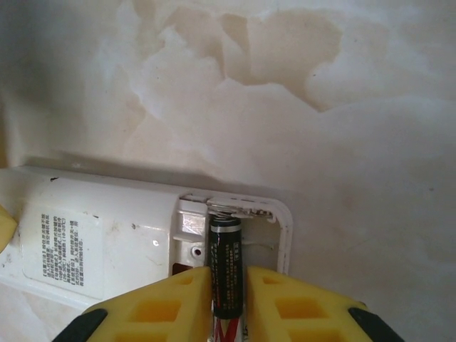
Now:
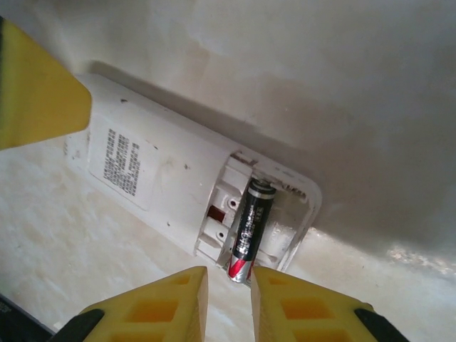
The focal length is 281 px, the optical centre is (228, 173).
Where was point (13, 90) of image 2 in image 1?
out of view
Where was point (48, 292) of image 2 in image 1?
out of view
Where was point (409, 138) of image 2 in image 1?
[307, 256]
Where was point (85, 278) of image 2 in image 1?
out of view
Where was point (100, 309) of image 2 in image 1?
on the gripper
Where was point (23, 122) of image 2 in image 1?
out of view
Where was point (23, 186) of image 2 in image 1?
out of view
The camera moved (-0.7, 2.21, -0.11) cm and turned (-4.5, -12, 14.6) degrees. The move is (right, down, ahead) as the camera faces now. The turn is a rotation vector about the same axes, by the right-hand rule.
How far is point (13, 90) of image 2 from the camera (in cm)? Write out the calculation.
In image 1: out of view, so can't triangulate
Depth ≈ 7.6 cm
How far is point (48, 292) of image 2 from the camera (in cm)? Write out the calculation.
In image 1: out of view, so can't triangulate
Depth ≈ 23.2 cm
